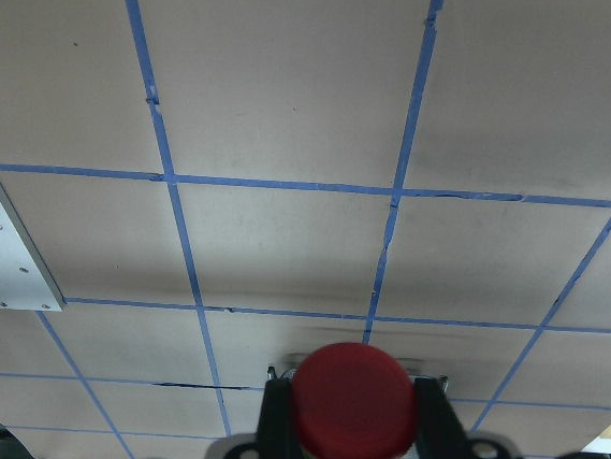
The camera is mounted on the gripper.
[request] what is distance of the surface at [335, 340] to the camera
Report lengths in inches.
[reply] Approx. 29.2 inches.
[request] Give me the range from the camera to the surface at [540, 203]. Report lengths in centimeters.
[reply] Approx. 52.3 centimeters.
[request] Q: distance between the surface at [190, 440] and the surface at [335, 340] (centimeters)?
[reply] Approx. 51.7 centimeters.
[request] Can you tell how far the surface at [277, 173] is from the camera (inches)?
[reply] Approx. 20.3 inches.
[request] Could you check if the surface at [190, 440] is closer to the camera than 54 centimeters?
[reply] No.
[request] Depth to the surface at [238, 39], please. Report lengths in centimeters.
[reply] Approx. 41.2 centimeters.
